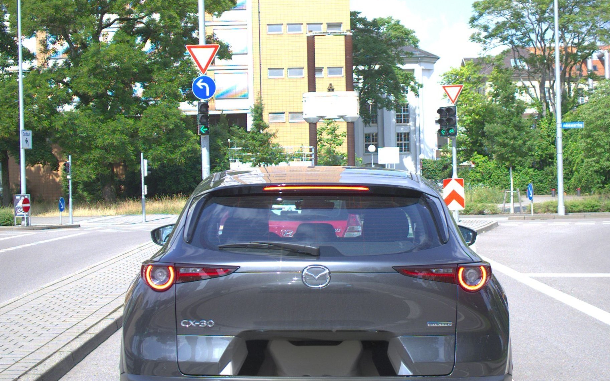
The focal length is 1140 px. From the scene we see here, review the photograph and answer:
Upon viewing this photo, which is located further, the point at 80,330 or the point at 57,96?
the point at 57,96

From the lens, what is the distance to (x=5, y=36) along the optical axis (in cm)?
6475

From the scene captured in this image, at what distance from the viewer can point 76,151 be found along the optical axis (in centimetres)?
6563

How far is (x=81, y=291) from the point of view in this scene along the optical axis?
44.0ft

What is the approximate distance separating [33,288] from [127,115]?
171ft

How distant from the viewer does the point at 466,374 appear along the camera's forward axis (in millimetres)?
4790

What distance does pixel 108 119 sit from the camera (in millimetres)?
66222

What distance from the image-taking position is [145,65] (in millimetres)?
66439

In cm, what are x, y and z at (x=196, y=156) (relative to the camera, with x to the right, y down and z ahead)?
(-654, -203, 6880)

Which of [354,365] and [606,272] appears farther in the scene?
[606,272]

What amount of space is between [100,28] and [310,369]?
6212 cm

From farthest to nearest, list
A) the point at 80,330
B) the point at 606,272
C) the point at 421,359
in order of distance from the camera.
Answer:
1. the point at 606,272
2. the point at 80,330
3. the point at 421,359

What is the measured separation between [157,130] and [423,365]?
206 ft

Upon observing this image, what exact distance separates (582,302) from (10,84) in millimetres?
54137

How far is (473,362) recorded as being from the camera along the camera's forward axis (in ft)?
15.7

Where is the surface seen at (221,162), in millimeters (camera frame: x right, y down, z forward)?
(-5402, -1793, 74471)

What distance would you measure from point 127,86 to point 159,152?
429cm

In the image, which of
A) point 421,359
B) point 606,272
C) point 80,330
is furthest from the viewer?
point 606,272

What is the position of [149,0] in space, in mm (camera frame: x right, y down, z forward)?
(-8979, -10911, 65864)

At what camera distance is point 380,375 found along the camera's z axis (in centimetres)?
481

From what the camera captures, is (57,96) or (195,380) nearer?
(195,380)

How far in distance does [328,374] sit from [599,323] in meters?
7.40

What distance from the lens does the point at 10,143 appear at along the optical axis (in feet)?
215
